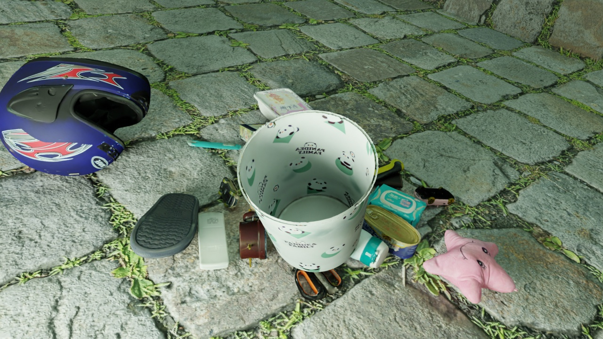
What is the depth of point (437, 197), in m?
1.096
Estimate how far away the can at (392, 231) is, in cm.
97.5
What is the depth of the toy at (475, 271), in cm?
90.7
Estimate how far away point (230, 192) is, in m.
0.997
